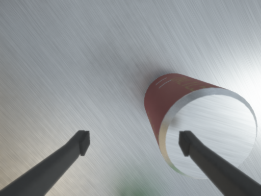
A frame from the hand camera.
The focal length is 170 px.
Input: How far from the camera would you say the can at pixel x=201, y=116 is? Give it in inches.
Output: 4.6 inches
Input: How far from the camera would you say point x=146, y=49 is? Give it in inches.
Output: 8.4 inches
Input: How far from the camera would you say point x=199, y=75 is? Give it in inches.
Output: 8.7 inches
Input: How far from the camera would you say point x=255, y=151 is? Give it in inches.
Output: 9.9 inches
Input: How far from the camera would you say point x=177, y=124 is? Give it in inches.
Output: 4.7 inches
